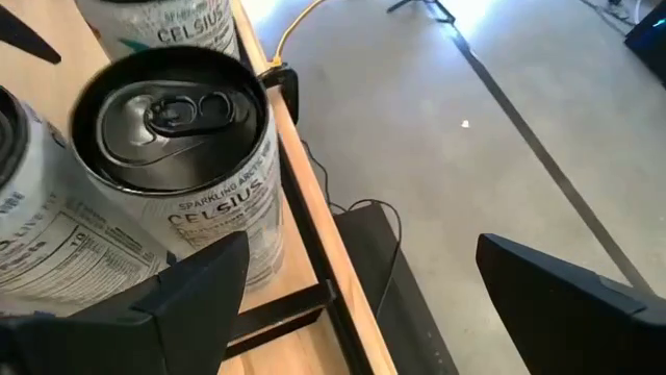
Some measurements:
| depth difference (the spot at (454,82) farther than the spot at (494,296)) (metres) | 1.7 |
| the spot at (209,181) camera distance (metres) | 0.1 |
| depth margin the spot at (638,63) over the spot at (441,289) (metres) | 0.8 |
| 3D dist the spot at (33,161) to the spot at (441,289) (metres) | 1.3 |
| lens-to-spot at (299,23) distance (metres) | 1.8 |
